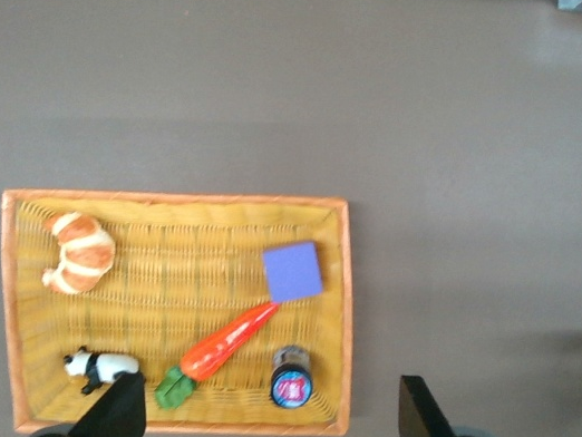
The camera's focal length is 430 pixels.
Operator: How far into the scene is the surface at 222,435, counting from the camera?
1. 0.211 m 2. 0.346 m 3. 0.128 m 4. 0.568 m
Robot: 4
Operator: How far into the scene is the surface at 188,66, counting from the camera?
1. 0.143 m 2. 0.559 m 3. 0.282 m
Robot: 2
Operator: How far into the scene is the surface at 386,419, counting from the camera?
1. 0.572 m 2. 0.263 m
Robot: 1
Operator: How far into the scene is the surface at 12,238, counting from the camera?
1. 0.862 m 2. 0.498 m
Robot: 2
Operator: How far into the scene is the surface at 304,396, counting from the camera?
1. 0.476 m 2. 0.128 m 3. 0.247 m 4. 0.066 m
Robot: 1
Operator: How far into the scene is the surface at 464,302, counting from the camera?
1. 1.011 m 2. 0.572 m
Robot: 2
